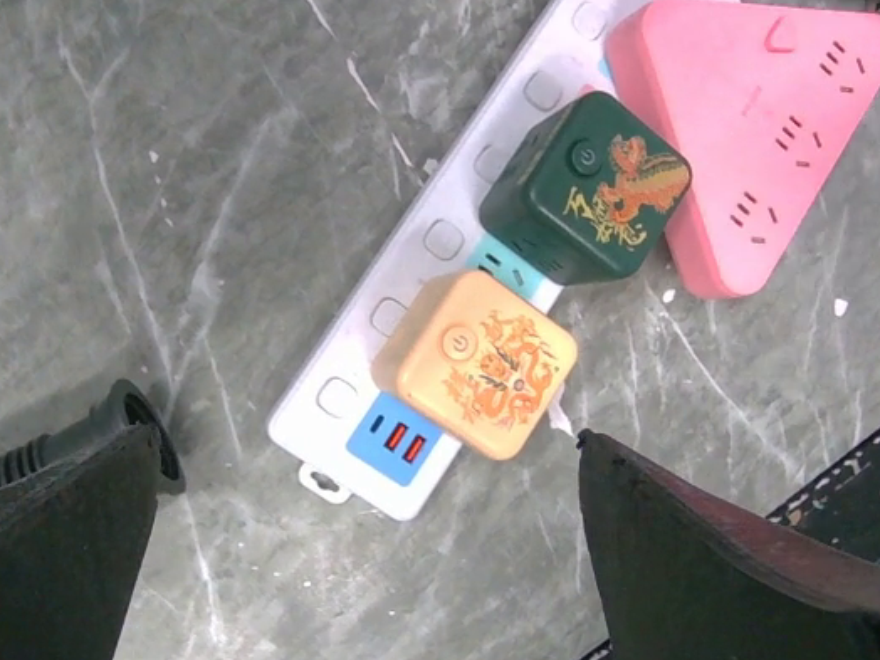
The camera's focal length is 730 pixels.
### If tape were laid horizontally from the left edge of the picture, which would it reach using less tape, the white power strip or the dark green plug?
The white power strip

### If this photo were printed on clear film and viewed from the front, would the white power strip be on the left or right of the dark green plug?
Left

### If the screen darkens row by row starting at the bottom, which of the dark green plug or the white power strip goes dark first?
The white power strip

